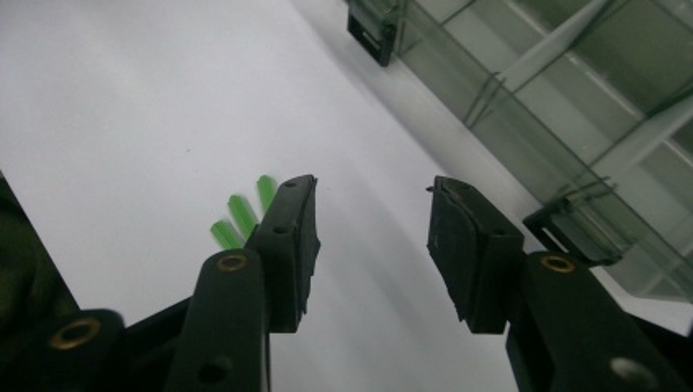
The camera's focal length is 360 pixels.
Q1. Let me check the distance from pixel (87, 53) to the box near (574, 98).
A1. About 24.0 cm.

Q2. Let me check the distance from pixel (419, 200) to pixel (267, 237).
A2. About 9.2 cm.

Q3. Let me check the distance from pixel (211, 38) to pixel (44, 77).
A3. About 8.8 cm.

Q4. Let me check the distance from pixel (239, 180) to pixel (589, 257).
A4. About 14.2 cm.

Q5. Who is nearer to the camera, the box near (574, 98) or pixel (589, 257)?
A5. Pixel (589, 257).

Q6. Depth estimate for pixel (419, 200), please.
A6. About 15.5 cm.

